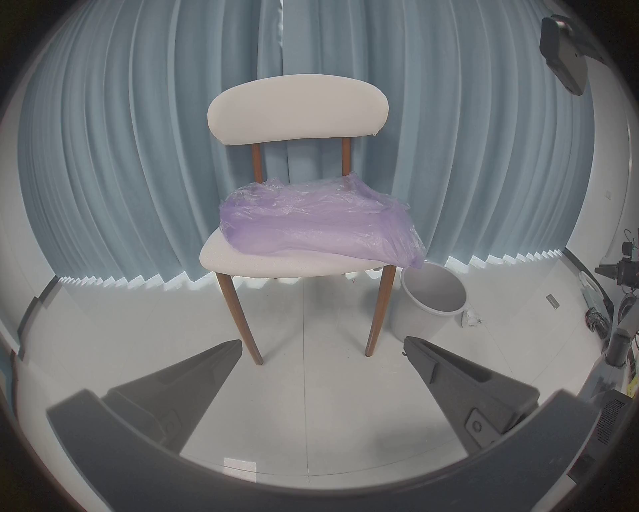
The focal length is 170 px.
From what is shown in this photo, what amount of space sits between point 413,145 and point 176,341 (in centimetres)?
120.0

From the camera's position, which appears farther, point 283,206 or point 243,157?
point 243,157

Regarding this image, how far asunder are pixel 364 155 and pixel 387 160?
0.09 m

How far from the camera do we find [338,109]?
0.38 m

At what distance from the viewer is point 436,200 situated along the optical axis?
1.933ft

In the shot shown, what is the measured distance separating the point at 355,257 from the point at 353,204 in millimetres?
161

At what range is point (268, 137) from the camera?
0.41 meters

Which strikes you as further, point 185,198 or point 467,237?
point 467,237

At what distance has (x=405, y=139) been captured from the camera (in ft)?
1.55

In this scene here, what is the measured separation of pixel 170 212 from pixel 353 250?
0.77 m

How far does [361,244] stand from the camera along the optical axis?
20.3 cm

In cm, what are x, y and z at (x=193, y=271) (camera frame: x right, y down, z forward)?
(-63.3, 7.3, 74.8)

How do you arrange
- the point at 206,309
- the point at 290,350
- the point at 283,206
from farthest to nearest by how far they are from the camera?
the point at 206,309
the point at 290,350
the point at 283,206

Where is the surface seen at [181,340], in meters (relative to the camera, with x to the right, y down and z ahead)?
(-0.555, 0.336, 0.534)

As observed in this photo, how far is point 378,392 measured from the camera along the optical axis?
42.1cm

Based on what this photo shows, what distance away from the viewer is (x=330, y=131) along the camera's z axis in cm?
43.2

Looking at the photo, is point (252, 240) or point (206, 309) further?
point (206, 309)

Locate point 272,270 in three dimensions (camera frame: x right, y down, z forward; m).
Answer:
(-0.068, 0.020, 0.244)

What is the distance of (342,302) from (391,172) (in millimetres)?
541

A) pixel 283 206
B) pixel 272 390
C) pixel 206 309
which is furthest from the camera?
pixel 206 309

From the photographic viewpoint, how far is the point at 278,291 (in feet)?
2.49

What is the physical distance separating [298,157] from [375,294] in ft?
2.09

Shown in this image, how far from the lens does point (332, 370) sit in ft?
1.60
